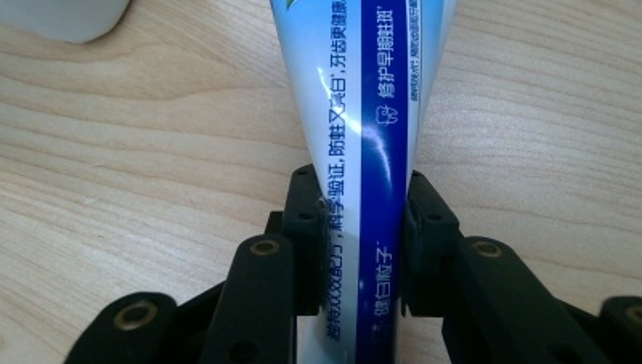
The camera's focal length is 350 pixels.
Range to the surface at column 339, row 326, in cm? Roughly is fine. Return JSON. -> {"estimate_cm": 8}
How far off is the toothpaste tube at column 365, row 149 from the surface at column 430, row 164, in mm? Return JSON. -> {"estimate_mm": 61}
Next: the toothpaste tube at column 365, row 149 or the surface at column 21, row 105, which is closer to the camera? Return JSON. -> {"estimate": "toothpaste tube at column 365, row 149"}
